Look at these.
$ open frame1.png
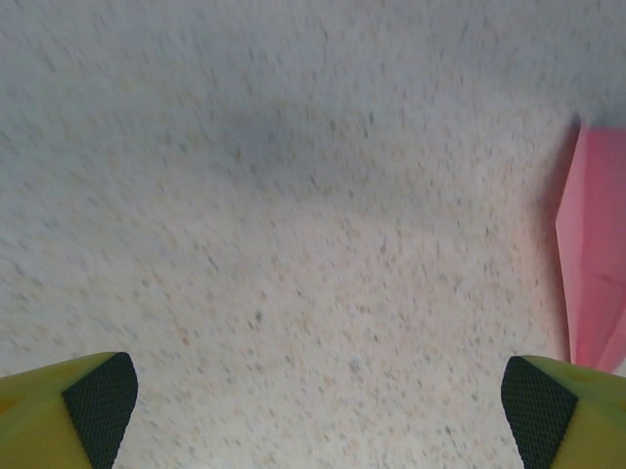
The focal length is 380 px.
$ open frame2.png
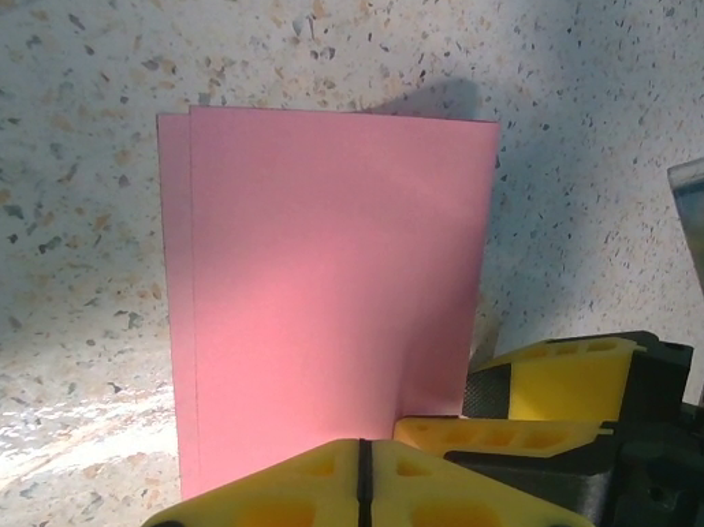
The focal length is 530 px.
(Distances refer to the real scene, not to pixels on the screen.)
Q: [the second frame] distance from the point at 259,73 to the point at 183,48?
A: 0.7 in
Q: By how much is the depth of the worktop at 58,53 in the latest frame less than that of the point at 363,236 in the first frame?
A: 5.7 in
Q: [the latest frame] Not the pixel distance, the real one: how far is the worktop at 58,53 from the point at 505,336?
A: 6.8 in
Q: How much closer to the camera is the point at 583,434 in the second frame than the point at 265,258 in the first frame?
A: 3.8 in
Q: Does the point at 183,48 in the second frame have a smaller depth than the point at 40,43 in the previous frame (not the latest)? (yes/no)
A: yes
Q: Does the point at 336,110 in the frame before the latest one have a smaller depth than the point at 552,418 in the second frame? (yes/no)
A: no
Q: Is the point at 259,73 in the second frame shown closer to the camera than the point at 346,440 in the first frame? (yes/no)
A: yes
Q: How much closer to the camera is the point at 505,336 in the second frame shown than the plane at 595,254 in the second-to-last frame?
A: 1.7 in
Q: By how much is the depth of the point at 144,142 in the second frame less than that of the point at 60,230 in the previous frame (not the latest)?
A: 3.8 in
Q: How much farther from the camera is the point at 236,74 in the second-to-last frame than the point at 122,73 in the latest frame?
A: 5.2 in
